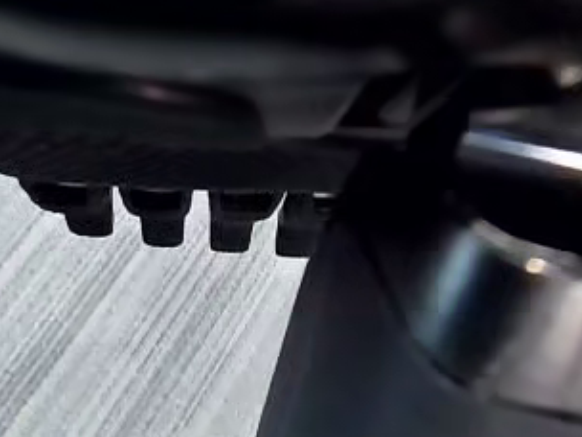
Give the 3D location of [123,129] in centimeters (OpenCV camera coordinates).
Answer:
(-1.4, -0.8, 4.9)

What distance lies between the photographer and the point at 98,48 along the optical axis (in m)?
0.044

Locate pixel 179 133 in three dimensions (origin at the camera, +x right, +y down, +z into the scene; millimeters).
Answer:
(-10, -7, 50)

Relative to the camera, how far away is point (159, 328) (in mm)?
577

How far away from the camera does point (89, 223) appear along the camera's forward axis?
12.0 centimetres

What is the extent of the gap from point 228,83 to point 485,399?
32mm

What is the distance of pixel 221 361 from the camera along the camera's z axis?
1.976 ft

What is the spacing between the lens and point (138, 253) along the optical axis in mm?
588

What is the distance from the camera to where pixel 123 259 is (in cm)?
57.8

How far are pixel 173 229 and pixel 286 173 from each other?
0.252ft

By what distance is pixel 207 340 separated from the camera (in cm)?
60.1

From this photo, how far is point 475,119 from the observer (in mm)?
50

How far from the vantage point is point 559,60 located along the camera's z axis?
48mm

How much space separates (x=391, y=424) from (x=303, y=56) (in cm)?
3.1

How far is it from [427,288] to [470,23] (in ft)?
0.064

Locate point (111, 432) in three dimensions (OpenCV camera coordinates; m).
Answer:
(-0.177, 0.209, 0.523)
